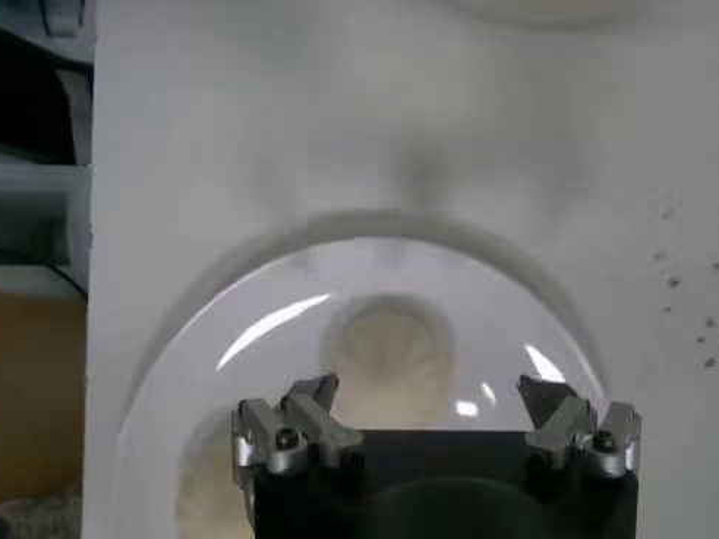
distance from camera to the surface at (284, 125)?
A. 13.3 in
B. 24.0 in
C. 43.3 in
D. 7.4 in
A. 13.3 in
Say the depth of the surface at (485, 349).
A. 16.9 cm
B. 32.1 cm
B. 32.1 cm
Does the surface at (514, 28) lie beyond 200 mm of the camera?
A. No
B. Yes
B. Yes
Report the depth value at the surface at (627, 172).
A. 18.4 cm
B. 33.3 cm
B. 33.3 cm
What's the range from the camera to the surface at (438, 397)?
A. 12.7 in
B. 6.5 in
A. 12.7 in
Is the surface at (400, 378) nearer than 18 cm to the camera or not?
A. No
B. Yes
A. No
